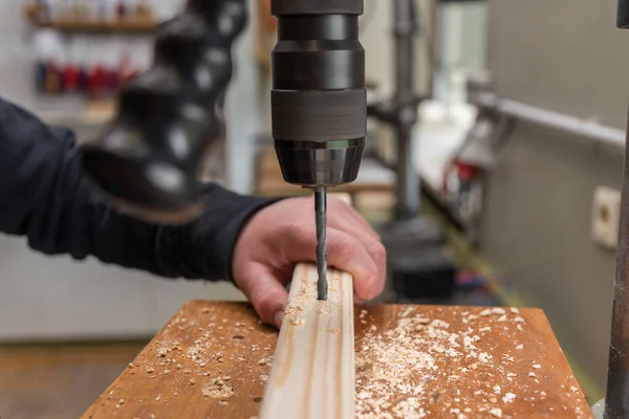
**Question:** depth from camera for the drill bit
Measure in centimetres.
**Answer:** 53.7 cm, roughly.

